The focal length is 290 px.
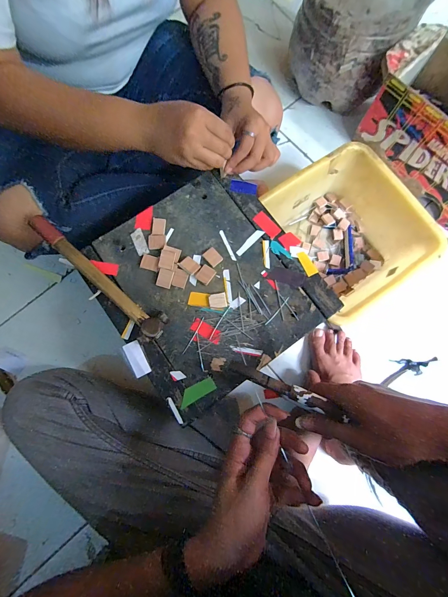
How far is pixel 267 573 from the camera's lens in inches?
13.86

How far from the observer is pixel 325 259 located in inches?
23.92

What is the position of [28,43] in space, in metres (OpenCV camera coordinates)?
(-0.249, -0.326, 0.365)

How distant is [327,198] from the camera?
62.2cm

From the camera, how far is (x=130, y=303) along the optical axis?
1.230 ft

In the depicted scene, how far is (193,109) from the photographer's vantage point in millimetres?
309

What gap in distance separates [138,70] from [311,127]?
0.394m

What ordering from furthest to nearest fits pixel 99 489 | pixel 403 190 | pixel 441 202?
pixel 441 202 > pixel 403 190 > pixel 99 489

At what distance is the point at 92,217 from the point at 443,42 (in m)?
0.716

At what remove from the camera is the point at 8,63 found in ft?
1.144

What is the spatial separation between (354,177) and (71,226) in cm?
53.7

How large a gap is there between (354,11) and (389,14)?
0.183 feet

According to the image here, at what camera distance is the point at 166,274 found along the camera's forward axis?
38.9cm

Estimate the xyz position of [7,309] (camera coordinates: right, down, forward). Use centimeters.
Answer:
(-44.4, 2.2, 58.4)

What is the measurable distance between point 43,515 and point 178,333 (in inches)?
17.05

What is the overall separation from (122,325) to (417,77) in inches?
30.06

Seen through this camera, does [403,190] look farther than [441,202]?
No

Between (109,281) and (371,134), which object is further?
(371,134)

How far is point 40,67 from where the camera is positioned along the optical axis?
396 millimetres

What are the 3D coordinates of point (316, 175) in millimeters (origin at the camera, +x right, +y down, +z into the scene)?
(176, -234, 542)

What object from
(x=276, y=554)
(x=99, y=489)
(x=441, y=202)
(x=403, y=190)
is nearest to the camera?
(x=276, y=554)

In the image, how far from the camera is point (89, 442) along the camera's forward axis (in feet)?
1.363

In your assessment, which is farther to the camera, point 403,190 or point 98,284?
point 403,190
